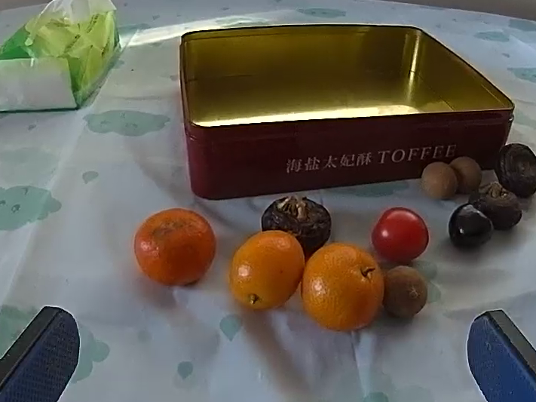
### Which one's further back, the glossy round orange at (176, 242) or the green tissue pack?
The green tissue pack.

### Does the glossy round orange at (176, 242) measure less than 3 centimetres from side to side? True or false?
False.

